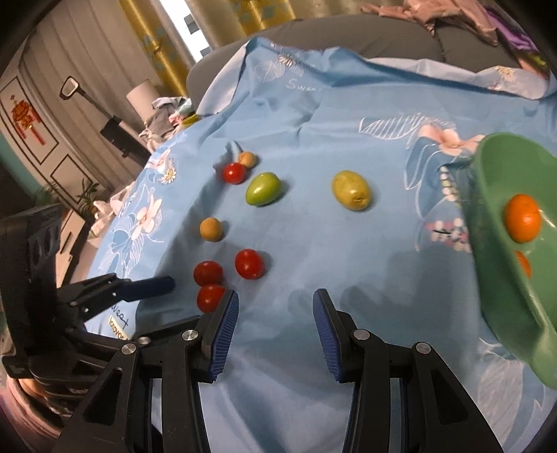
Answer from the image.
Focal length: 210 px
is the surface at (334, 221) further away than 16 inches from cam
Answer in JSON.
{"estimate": false}
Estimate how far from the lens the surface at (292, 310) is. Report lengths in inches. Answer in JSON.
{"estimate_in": 6.4}
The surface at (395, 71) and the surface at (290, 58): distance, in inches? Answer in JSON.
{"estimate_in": 9.8}
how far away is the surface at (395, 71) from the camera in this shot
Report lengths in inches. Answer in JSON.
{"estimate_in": 12.6}
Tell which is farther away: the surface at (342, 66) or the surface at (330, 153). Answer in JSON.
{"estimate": "surface at (342, 66)"}
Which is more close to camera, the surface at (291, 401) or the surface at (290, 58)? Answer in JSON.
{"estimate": "surface at (291, 401)"}
